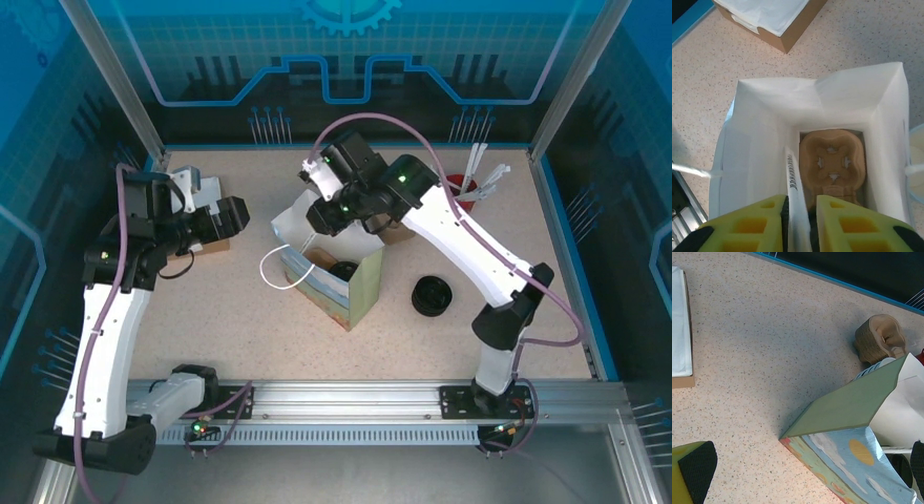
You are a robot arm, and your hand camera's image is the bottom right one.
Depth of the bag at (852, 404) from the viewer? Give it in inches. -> 9.3 inches.
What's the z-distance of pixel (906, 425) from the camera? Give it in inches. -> 12.2 inches.
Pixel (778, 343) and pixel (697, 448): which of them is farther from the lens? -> Pixel (778, 343).
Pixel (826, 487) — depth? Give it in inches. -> 16.1 inches.
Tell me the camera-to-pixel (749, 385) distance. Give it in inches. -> 16.5 inches.
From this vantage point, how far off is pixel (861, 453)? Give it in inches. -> 7.5 inches.
